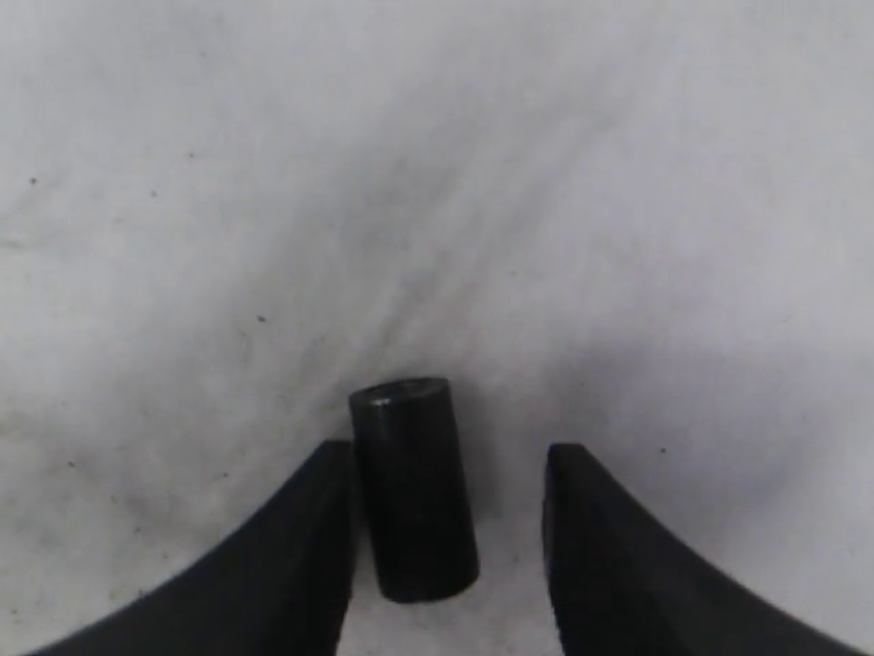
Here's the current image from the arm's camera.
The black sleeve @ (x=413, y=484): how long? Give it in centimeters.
3.7

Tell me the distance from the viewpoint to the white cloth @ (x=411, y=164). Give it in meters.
0.126

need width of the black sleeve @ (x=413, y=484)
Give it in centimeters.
1.8

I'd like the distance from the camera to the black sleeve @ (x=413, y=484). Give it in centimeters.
11.2

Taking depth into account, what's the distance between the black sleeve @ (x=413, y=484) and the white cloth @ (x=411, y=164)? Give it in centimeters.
5.8

